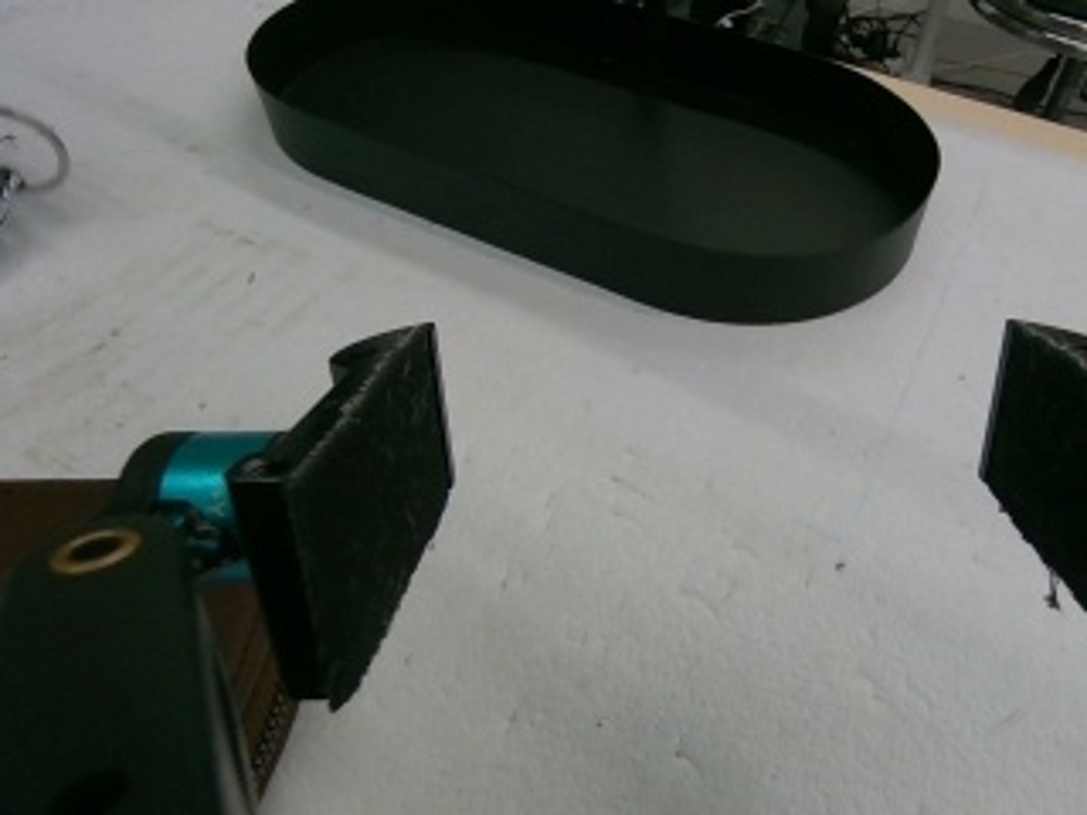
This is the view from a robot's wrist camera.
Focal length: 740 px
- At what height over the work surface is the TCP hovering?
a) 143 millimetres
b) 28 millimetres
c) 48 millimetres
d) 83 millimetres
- d
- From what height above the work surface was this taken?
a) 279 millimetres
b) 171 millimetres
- b
